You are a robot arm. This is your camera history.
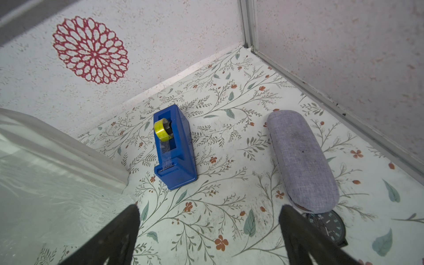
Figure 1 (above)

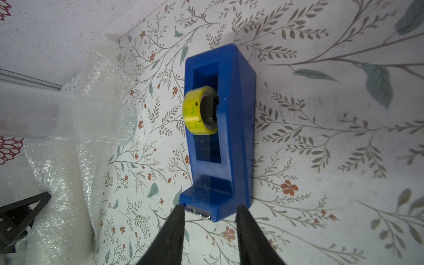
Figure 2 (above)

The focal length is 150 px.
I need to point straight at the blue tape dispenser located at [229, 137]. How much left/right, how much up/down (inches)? 0.6 to the right and 1.0 up
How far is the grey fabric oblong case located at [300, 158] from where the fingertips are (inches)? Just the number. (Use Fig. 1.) 6.4
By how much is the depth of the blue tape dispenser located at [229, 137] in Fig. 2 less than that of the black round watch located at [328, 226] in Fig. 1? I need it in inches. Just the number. 2.1
